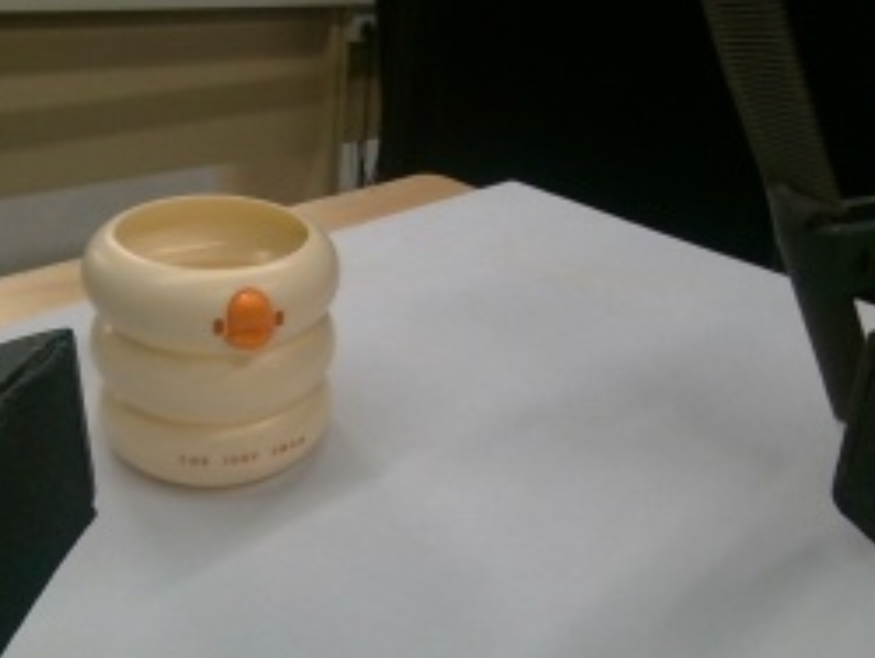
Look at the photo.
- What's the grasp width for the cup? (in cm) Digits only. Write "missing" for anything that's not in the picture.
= 9.8
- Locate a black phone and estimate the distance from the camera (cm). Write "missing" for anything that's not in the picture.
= missing
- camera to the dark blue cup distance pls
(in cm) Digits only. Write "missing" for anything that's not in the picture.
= missing
